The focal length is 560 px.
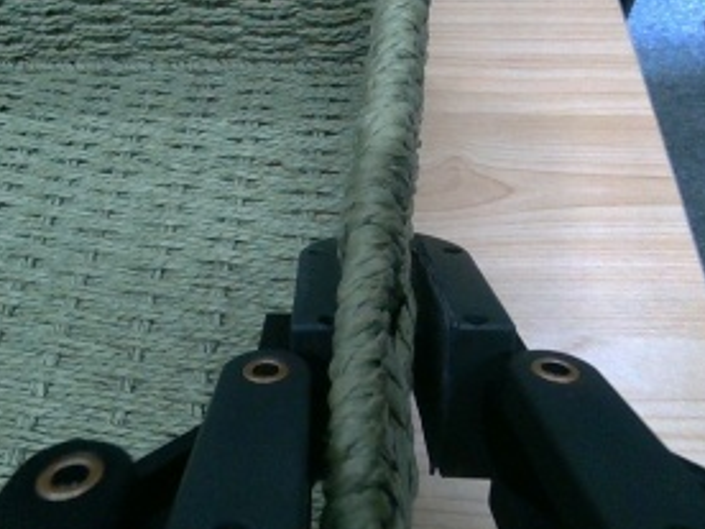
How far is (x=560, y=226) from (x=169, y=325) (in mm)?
145

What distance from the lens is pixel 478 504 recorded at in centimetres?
15.6

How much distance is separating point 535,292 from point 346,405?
141mm

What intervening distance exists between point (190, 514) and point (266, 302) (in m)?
0.14

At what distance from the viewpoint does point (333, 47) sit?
0.24 meters

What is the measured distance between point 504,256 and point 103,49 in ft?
0.65

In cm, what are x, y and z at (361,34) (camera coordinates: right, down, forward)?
(0.4, -9.5, 23.0)

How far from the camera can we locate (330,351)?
78mm

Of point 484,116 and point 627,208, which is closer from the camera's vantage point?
point 627,208

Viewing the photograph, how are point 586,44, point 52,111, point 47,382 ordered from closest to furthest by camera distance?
point 47,382 < point 52,111 < point 586,44

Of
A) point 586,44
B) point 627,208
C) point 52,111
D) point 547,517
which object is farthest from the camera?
point 586,44

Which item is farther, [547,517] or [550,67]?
[550,67]

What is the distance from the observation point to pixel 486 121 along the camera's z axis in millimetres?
238

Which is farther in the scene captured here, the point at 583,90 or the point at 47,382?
the point at 583,90

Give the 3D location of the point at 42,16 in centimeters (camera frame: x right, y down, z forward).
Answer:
(-13.5, -10.8, 23.3)

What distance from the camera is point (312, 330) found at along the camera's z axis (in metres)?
0.08

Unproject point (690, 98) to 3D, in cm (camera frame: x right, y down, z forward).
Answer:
(63.9, -31.5, 107.5)

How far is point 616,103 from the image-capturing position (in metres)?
0.24

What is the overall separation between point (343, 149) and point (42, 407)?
141mm

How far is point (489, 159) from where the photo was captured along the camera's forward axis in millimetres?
227

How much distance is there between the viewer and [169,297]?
189 mm

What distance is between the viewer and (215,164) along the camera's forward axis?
0.724ft

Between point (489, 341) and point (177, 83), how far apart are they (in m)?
0.21
